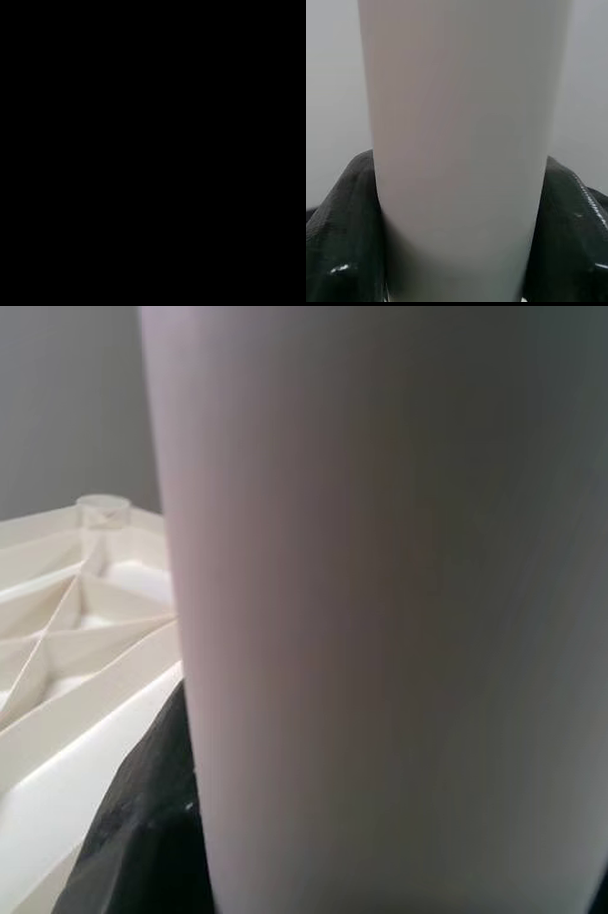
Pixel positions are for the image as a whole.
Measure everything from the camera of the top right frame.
- Depth of point (395, 275) from the viewer in centimeters? Number only.
= 7.1
- How far from the camera would you say the white table leg near (460, 111) is in centimeters? Number only.
= 5.4
- depth from camera for point (551, 193)
(Unit: centimeters) Number only.
= 6.9
- Range to point (484, 279) in centimeters? Number only.
= 6.6
- Quick one: depth of point (490, 297) in centimeters? Number only.
= 6.9
- Roughly how far is point (551, 193) from the white table leg near (460, 111) in the actual scene in centimeters? Number only.
= 2.7
- Give me the depth of point (578, 187). (Unit: centimeters) Number only.
= 7.0
